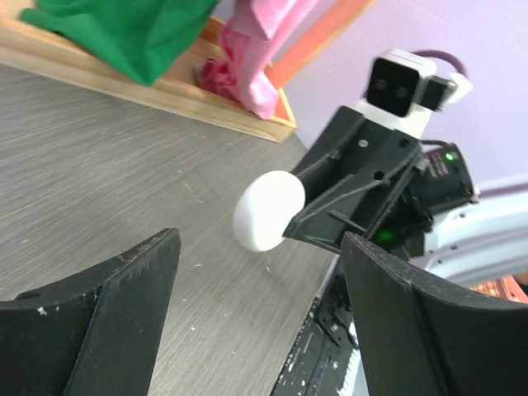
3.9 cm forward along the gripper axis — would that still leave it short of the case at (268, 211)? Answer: No
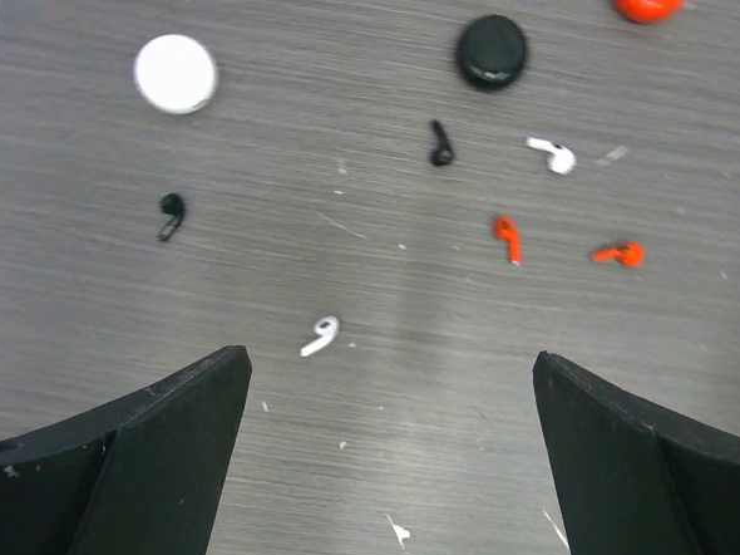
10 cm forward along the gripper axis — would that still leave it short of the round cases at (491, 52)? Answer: Yes
